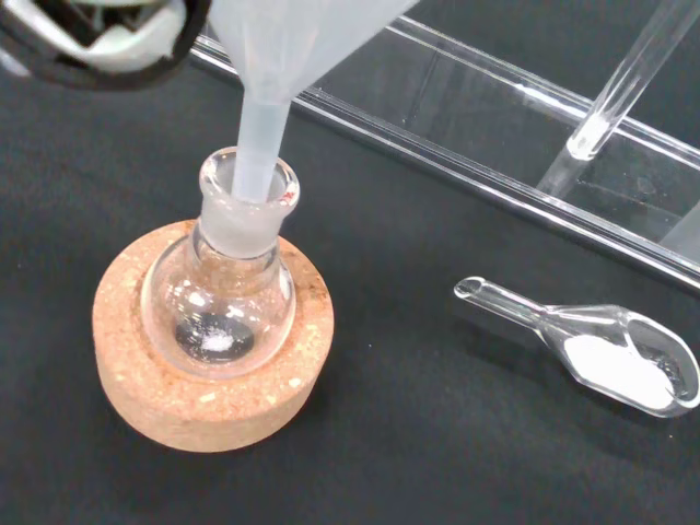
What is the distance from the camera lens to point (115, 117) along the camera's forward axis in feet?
0.99

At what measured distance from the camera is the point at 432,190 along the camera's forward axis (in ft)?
1.07

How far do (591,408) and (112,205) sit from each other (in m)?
0.21

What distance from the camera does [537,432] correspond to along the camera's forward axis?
10.33 inches

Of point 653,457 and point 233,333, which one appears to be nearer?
point 233,333

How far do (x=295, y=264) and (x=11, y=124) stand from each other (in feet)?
0.47

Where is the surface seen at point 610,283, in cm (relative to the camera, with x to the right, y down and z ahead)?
(12.2, 1.0, 32.0)

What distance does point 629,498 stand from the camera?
0.841 feet

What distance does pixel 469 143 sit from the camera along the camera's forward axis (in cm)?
34.7

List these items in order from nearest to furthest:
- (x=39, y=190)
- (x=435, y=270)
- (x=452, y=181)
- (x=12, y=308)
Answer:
1. (x=12, y=308)
2. (x=39, y=190)
3. (x=435, y=270)
4. (x=452, y=181)

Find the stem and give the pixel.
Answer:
(257,137)

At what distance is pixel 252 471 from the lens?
22.6 cm

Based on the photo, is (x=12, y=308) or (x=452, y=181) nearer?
(x=12, y=308)

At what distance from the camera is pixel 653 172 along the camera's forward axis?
368 mm

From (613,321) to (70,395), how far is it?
205mm

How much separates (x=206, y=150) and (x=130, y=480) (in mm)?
150

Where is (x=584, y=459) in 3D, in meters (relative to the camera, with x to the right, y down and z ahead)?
(0.090, 0.076, 0.261)

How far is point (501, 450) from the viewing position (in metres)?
0.25
